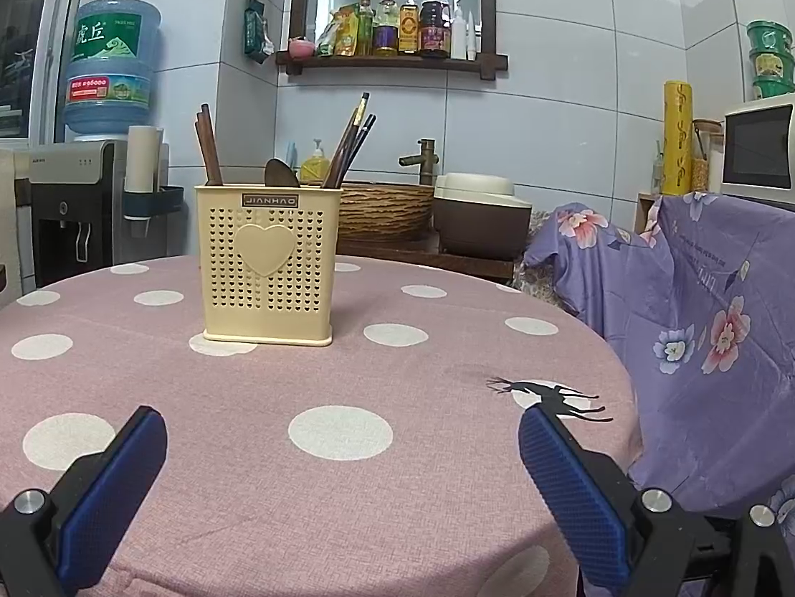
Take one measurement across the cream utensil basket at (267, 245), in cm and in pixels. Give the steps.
Real size ≈ 13.2 cm
Edges: (200, 260), (333, 267)
Size in the image = √((333 − 200)² + (267 − 260)²) = 133 px
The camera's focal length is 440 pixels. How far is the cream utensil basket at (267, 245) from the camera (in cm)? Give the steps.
Distance from the camera = focal length × real size ÷ size in the image = 440 × 13.2 ÷ 133 = 43.7 cm
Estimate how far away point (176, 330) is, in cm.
45.6
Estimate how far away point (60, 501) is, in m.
0.064
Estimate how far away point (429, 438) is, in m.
0.287
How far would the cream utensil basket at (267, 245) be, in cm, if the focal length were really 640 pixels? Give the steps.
Distance from the camera = focal length × real size ÷ size in the image = 640 × 13.2 ÷ 133 = 63.5 cm
